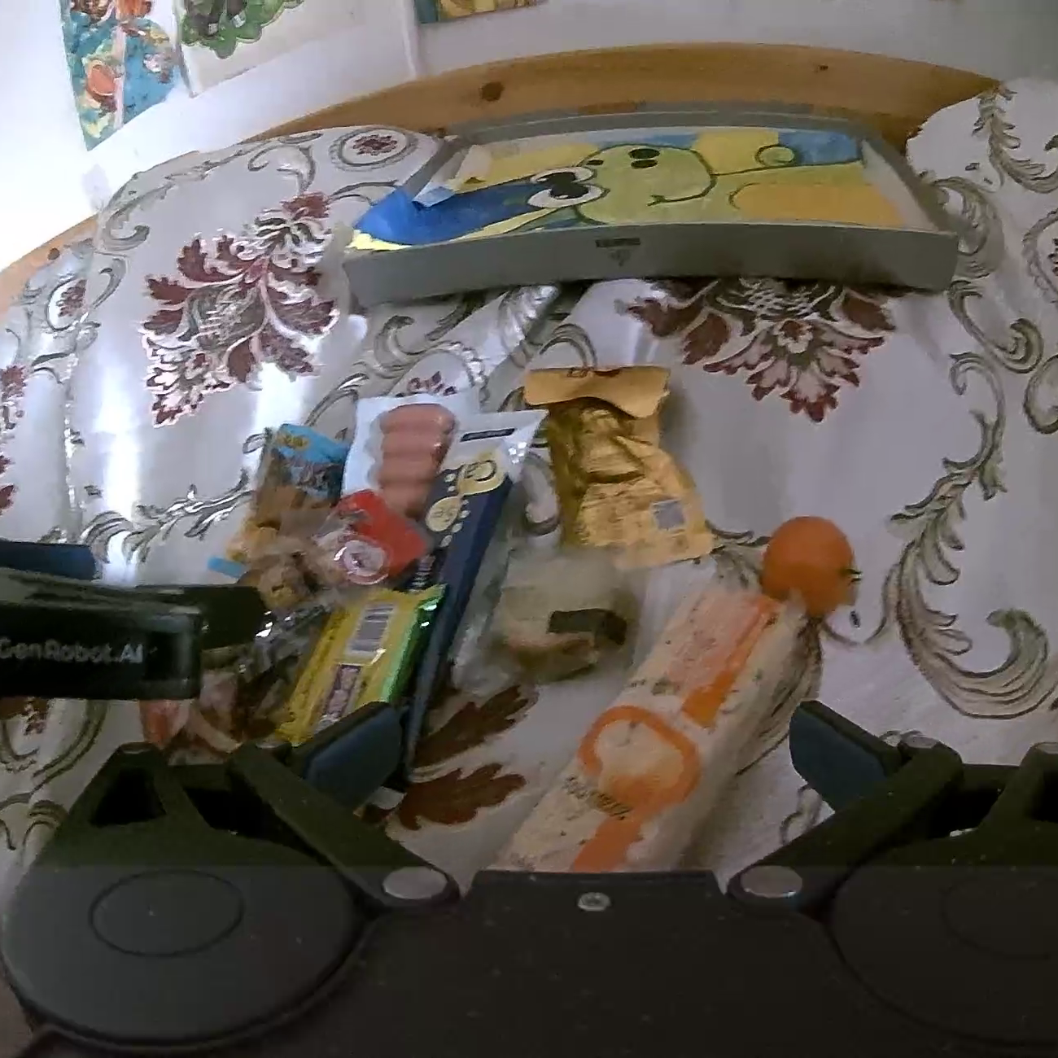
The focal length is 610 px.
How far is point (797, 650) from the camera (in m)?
0.202
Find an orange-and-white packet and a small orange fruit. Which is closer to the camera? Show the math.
Orange-and-white packet: at (649, 769), depth ≈ 14.8 cm
Small orange fruit: at (806, 556), depth ≈ 20.3 cm
Comparison: 14.8 < 20.3
Closer: orange-and-white packet
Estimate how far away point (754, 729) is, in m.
0.174
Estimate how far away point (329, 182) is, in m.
0.359
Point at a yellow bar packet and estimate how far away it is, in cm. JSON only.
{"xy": [626, 497], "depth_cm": 25.1}
